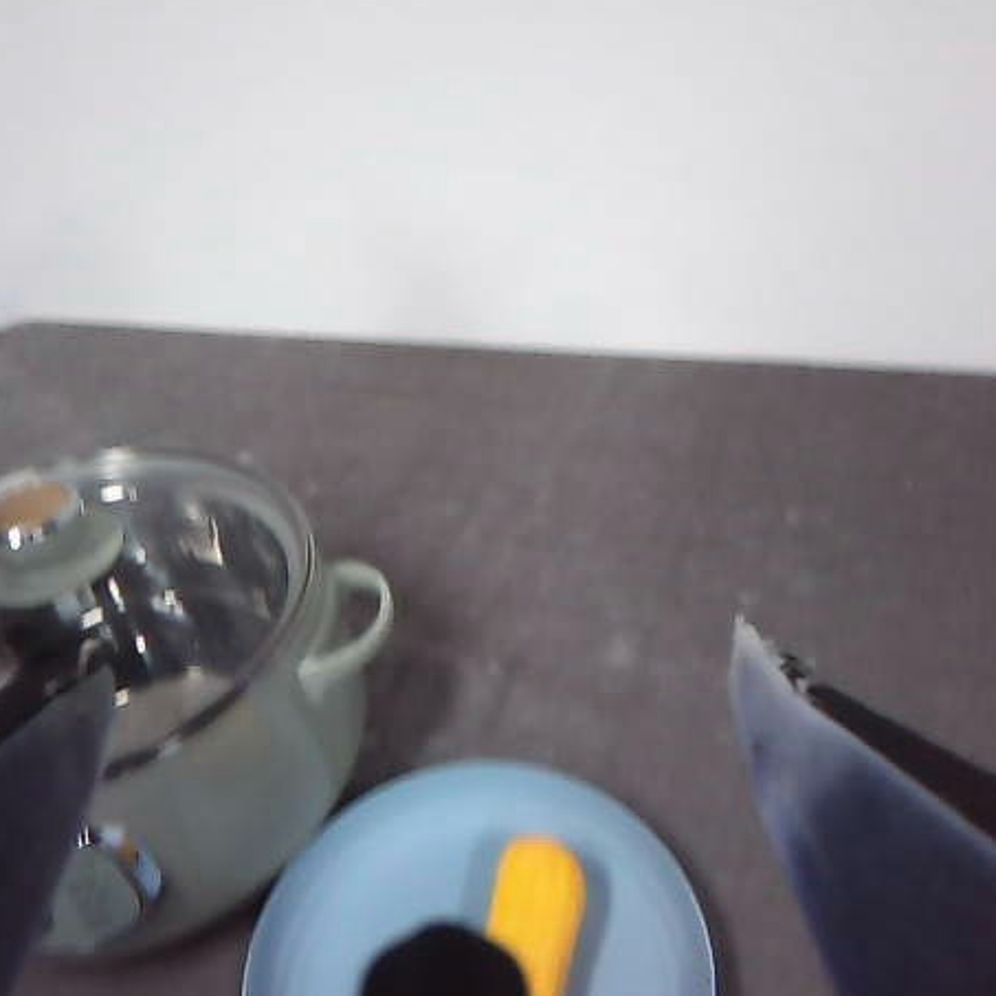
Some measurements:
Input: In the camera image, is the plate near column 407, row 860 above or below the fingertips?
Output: Below
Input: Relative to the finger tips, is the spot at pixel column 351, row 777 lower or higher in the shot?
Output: Lower
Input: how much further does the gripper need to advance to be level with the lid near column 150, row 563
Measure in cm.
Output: 38.3 centimetres
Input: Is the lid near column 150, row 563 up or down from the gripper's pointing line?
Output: Down
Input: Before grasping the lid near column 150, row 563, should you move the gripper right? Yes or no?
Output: No
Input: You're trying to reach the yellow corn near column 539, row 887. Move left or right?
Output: Right
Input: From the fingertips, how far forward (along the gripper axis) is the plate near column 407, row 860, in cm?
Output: 26.3 centimetres
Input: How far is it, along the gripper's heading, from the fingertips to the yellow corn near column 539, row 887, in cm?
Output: 21.7 centimetres
